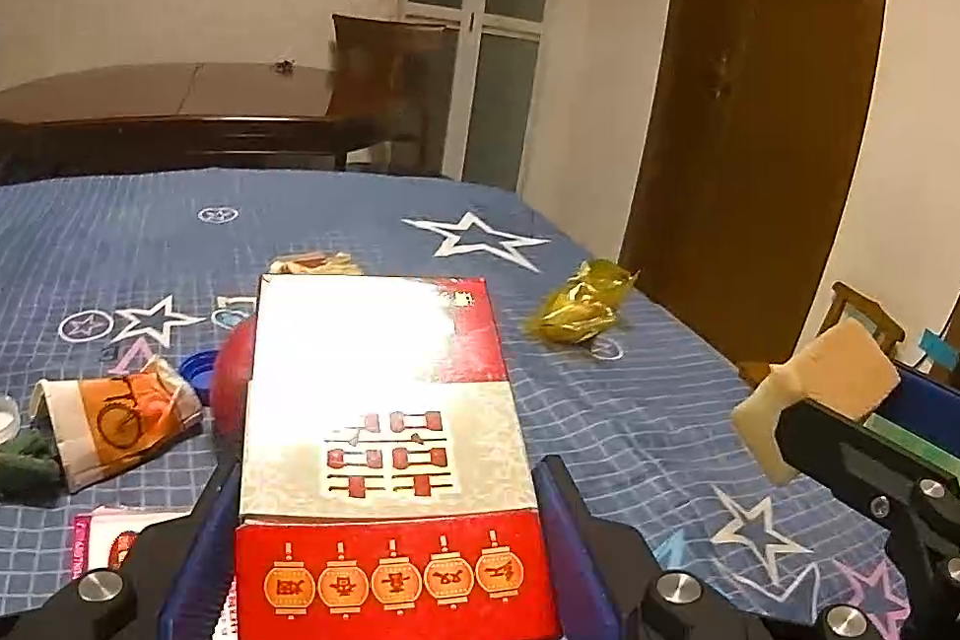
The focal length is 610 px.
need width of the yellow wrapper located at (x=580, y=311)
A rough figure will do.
0.05 m.

